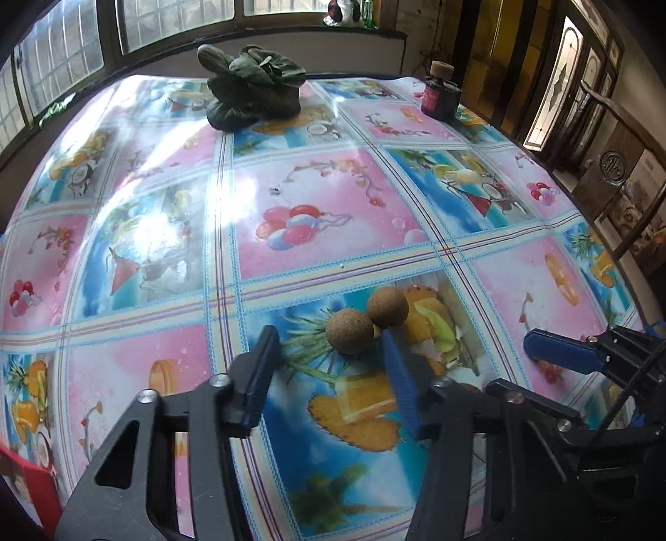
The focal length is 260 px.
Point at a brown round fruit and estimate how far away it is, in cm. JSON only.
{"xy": [387, 307], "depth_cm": 12.0}
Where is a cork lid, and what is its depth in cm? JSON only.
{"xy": [440, 70], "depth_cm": 25.5}
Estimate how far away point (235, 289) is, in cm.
14.2
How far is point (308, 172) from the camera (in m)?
0.206
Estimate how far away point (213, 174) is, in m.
0.204
